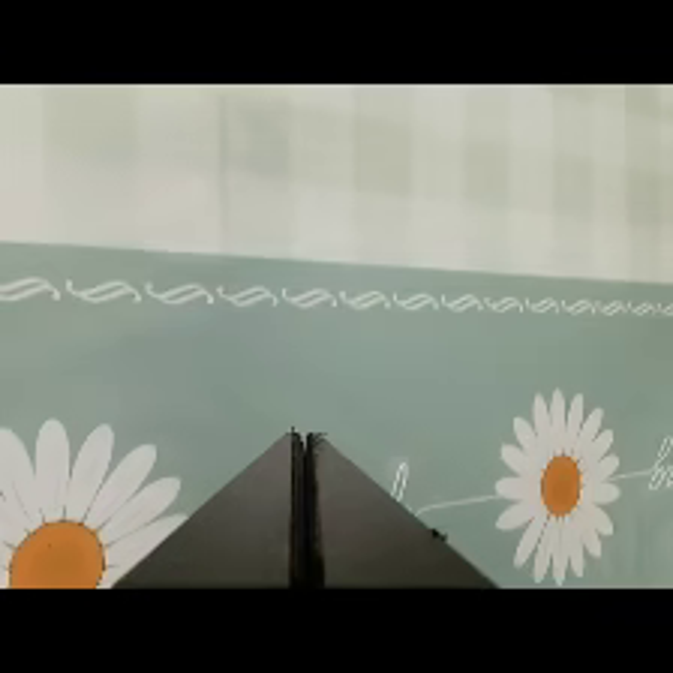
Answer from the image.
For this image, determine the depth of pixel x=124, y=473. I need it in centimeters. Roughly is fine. 31 centimeters.
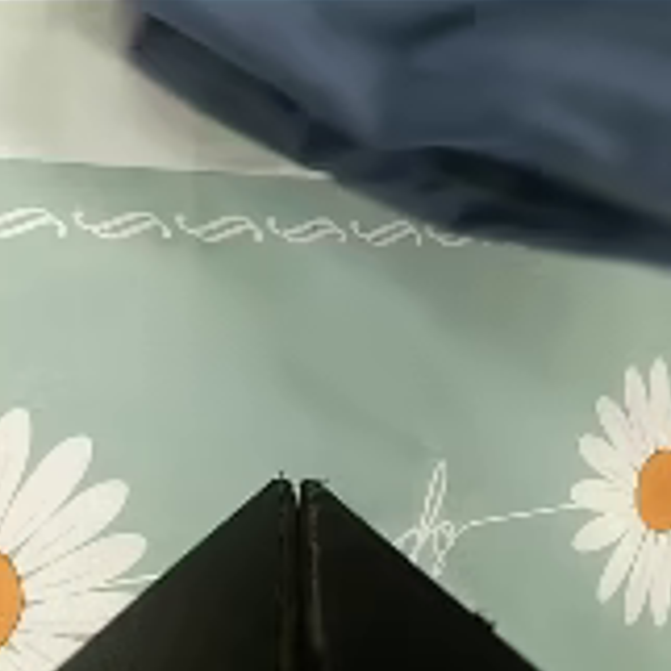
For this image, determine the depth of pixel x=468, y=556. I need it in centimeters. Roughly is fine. 39 centimeters.
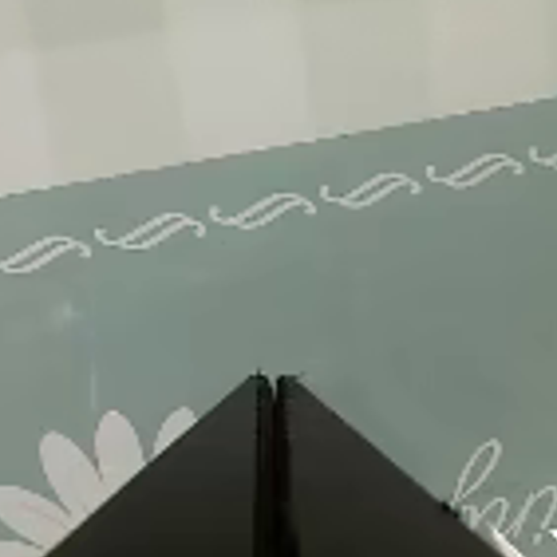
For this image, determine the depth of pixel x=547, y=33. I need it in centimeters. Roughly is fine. 30 centimeters.
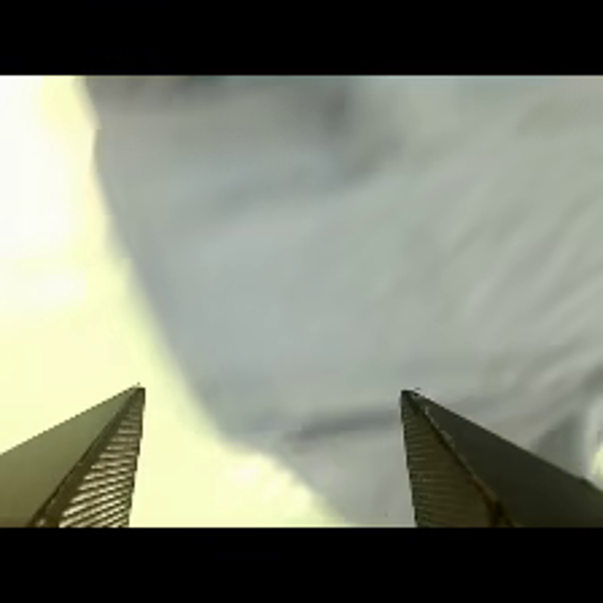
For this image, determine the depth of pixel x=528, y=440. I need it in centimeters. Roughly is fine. 36 centimeters.
